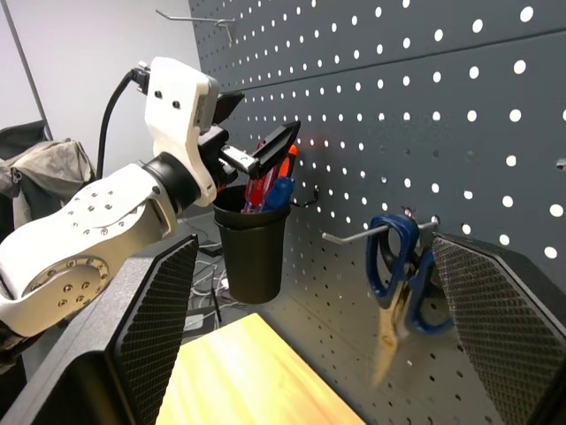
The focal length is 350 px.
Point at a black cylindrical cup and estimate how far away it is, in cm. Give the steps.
Position in the image: (248, 283)
Edge pixels: (222, 241), (282, 249)
Apparent size = √((282 - 222)² + (249 - 241)²) = 61 px
Physical size ≈ 6.1 cm
Depth = focal length × physical size / apparent size = 350 × 6.1 / 61 = 35.0 cm
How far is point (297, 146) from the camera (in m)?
0.348
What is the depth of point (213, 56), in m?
0.500
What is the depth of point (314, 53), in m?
0.294
